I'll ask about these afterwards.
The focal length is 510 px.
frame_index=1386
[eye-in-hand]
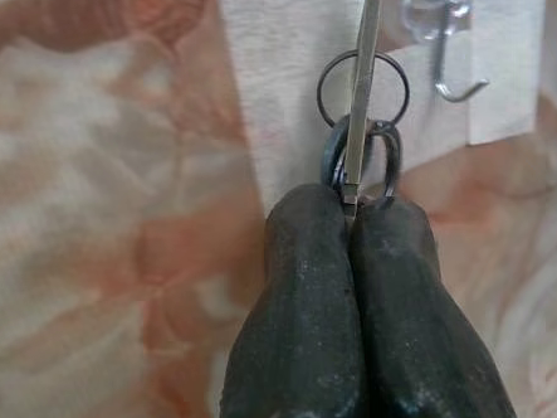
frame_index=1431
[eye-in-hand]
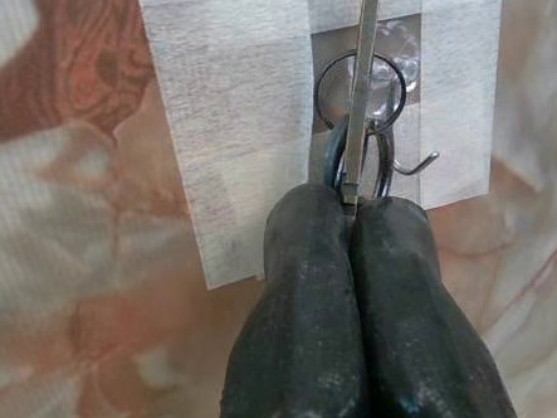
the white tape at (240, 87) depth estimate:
11.4 centimeters
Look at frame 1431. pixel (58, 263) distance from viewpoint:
11.0 centimeters
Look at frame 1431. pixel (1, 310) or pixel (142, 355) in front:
Pixel (1, 310)
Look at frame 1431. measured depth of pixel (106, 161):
10.7 centimeters
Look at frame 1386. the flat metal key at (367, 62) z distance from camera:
11.5 centimeters
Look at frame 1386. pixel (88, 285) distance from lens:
11.5 centimeters
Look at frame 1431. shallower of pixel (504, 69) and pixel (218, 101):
Pixel (218, 101)
